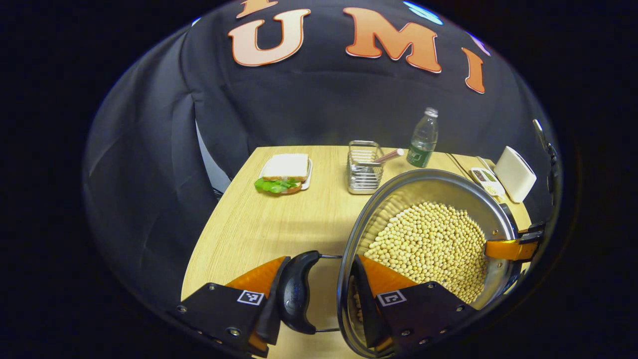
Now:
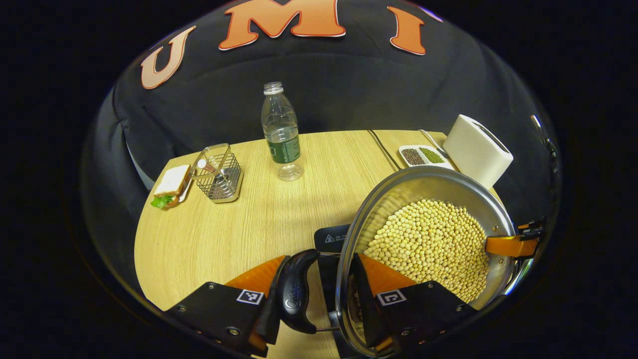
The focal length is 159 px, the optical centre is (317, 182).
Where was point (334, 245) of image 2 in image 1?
hidden
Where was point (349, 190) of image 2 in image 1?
hidden
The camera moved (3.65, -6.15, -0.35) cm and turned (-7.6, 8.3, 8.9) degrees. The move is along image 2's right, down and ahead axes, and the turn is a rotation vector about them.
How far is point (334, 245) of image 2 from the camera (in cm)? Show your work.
Match in image 1: hidden, so can't triangulate
Depth ≈ 20.6 cm
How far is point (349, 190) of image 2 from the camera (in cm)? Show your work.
Match in image 1: hidden, so can't triangulate
Depth ≈ 30.3 cm
